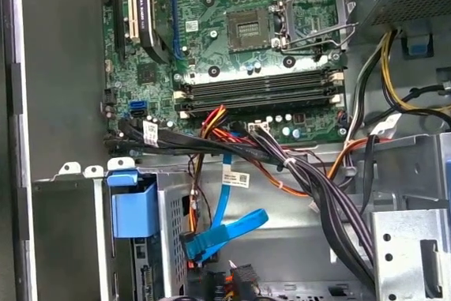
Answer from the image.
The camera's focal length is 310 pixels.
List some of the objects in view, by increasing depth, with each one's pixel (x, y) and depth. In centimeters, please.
1. blue plastic drive bracket: [133, 214]; 18.6 cm
2. silver metal bracket: [123, 163]; 18.6 cm
3. silver metal bracket: [95, 171]; 19.0 cm
4. silver metal bracket: [69, 167]; 19.7 cm
5. black cable bundle: [332, 202]; 21.6 cm
6. blue plastic drive bracket: [202, 246]; 24.4 cm

